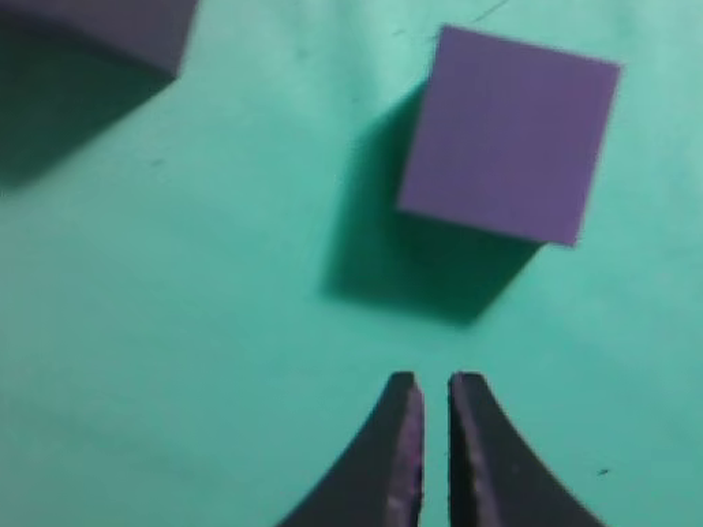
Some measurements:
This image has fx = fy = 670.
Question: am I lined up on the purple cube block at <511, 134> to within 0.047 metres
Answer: yes

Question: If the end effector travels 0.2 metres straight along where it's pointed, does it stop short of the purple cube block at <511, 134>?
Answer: no

